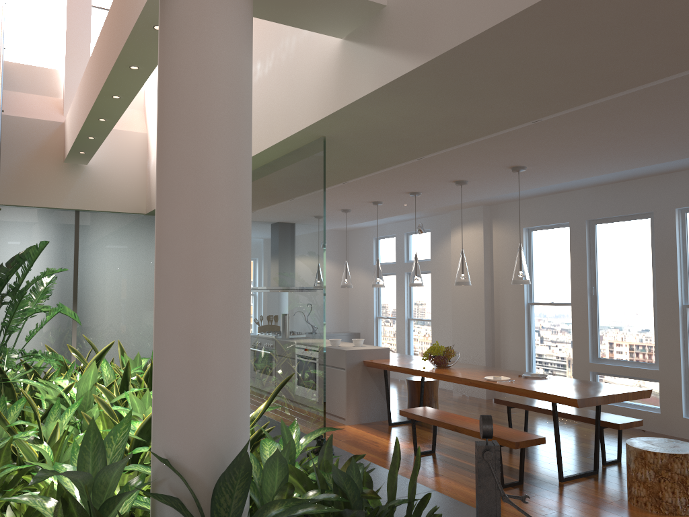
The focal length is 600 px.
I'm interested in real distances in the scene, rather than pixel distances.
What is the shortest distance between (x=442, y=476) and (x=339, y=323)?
22.8 feet

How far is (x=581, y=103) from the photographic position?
255cm

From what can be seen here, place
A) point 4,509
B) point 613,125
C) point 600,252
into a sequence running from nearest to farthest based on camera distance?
point 4,509 < point 613,125 < point 600,252

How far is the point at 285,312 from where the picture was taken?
11.2 feet

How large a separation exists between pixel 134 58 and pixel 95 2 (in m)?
4.89

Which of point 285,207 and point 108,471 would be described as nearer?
point 108,471

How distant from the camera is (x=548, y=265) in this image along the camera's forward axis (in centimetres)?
769

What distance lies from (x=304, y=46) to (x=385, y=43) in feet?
2.47

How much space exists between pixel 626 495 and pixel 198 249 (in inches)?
153

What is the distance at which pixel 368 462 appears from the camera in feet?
12.6

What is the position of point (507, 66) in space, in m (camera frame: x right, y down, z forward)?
(0.58, -0.69, 2.14)

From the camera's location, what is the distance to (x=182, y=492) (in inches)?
74.1

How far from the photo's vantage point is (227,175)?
6.49 feet

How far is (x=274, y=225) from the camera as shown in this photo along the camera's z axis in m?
3.58

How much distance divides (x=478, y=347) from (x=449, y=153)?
14.8 feet

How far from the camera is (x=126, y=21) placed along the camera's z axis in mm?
2969

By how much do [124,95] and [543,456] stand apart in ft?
14.8

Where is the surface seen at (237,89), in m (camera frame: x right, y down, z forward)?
(-0.36, -0.58, 2.03)

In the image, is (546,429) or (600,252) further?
(600,252)

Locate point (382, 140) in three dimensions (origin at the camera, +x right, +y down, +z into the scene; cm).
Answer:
(20, -63, 316)

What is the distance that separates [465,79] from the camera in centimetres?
226

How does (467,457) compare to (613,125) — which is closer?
(613,125)

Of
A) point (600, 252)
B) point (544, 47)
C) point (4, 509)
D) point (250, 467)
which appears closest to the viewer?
point (250, 467)
